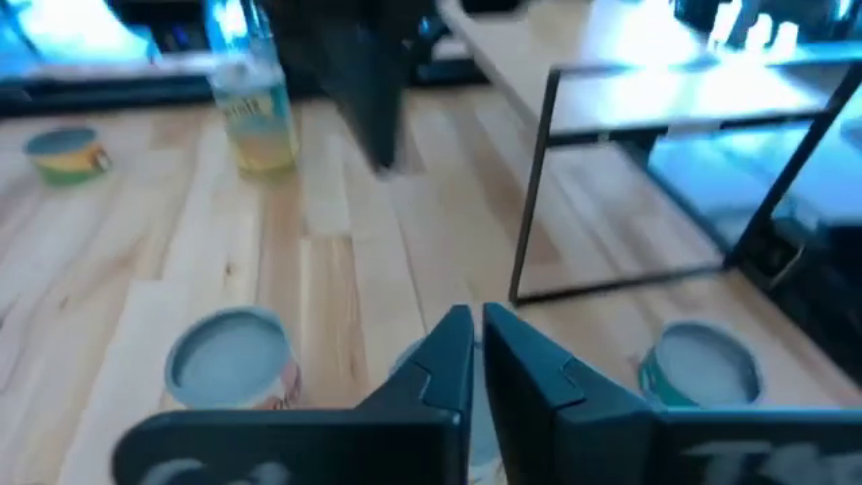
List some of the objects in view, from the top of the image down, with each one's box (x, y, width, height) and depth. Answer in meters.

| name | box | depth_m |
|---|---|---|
| tin can | [210, 59, 88, 120] | 0.391 |
| tin can | [24, 127, 88, 59] | 0.425 |
| tin can | [164, 307, 136, 103] | 0.241 |
| tin can | [638, 321, 124, 87] | 0.271 |

